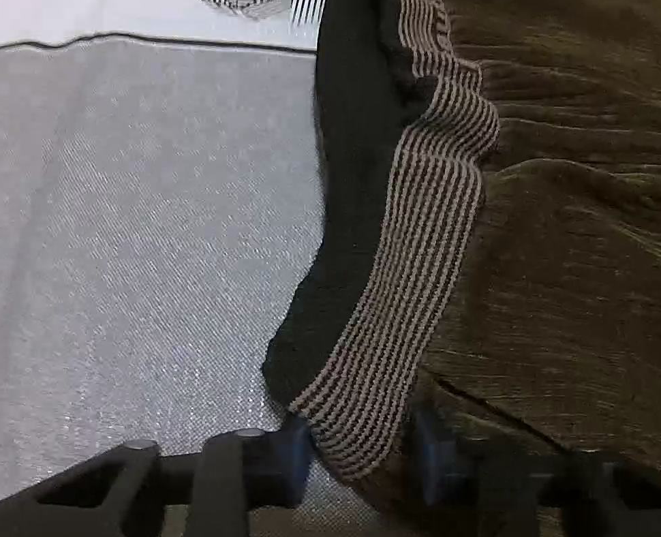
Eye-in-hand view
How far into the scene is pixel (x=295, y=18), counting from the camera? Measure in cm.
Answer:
It's about 25.4 centimetres away.
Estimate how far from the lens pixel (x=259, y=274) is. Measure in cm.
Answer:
Roughly 19.1 centimetres from the viewpoint.
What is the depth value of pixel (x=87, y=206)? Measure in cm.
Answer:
Roughly 19.7 centimetres.
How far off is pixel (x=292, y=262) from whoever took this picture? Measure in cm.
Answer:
Around 19.5 centimetres.
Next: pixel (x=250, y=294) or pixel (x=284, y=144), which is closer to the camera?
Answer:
Pixel (x=250, y=294).
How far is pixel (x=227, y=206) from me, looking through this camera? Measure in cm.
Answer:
It's about 20.2 centimetres away.
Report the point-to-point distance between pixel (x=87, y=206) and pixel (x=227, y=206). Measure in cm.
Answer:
I'd say 6.2 centimetres.
